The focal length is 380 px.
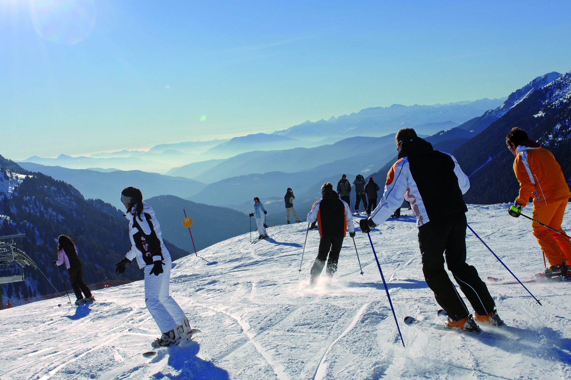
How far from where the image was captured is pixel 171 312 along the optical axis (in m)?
4.80

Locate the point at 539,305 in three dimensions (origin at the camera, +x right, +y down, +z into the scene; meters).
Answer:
(2.92, 1.33, 4.32)

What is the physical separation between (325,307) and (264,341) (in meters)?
1.32

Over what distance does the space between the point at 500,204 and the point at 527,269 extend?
37.8 feet

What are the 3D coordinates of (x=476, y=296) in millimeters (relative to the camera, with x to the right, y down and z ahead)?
(1904, 1061, 3746)

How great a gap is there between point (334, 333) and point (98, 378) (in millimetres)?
2559

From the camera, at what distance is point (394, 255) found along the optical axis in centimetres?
974

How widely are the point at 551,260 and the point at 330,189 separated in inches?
144

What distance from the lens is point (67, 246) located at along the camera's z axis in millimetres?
9562

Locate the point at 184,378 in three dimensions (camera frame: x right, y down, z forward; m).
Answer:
(-0.98, 1.84, 3.69)

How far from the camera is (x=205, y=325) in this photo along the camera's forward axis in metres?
5.45

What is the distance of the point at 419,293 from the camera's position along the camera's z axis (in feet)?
18.6

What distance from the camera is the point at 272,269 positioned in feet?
34.9

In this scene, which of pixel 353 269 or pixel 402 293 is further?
pixel 353 269

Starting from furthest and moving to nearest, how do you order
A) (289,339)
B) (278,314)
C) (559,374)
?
1. (278,314)
2. (289,339)
3. (559,374)

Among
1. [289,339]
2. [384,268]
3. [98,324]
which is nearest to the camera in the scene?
[289,339]

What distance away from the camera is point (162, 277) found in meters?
4.64

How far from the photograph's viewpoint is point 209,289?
9118mm

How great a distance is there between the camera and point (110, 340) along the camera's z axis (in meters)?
5.35

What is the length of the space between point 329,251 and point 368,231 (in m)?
3.49

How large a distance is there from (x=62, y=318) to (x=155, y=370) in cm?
521

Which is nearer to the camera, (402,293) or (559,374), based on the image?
(559,374)

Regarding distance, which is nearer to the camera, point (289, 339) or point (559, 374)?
point (559, 374)
